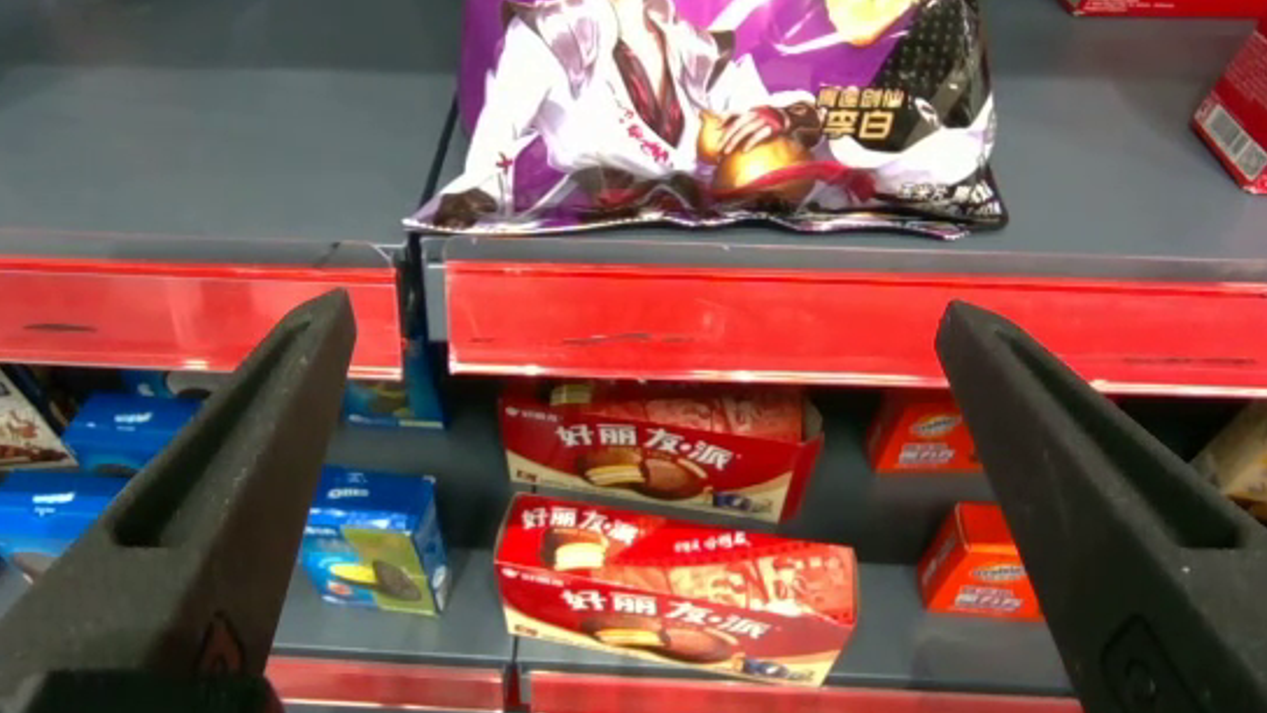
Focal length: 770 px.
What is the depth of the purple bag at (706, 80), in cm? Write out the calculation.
True size ≈ 15.4 cm
Endpoints: (462, 80), (986, 80)
Size in pixels = 986 - 462 = 524 px
Depth = focal length * true size / size in pixels = 770 * 15.4 / 524 = 22.6 cm
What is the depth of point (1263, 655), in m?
0.063
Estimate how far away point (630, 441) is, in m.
0.564
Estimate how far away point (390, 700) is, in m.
0.569
